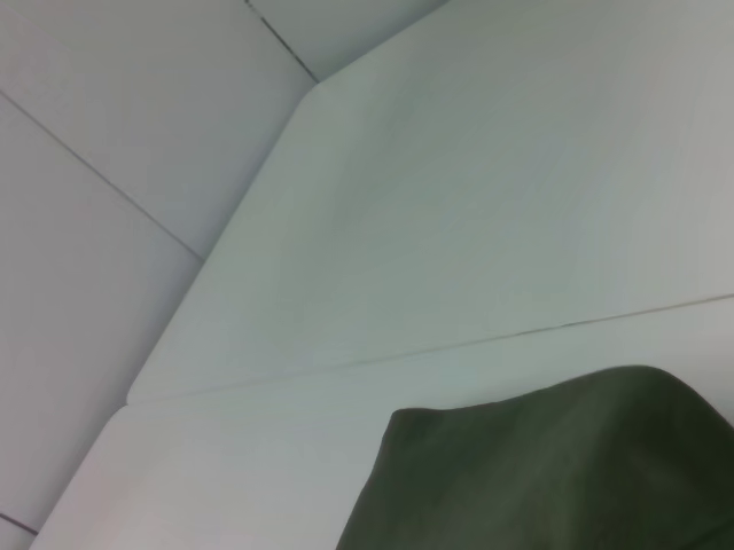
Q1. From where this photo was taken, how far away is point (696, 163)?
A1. 424 mm

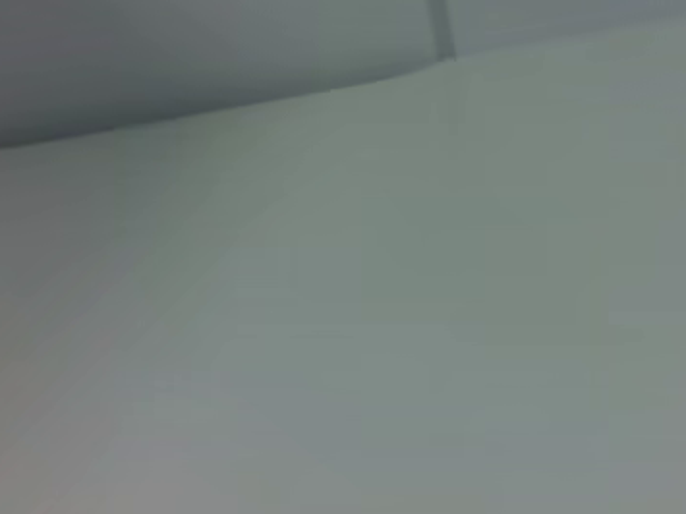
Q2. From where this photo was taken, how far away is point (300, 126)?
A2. 822 mm

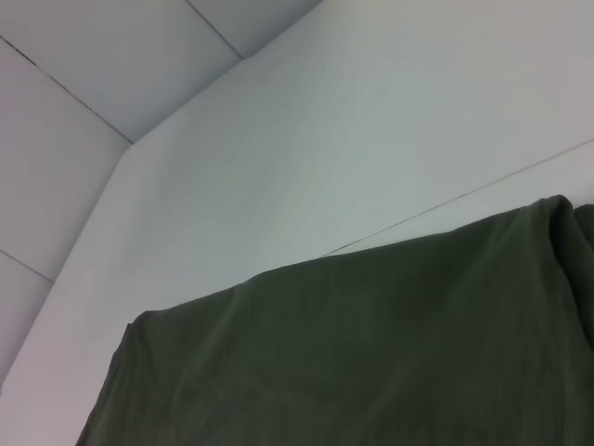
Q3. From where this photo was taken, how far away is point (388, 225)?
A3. 461 mm

